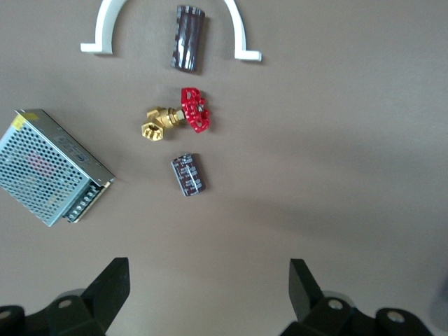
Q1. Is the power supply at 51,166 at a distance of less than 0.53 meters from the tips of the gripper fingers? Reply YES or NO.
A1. YES

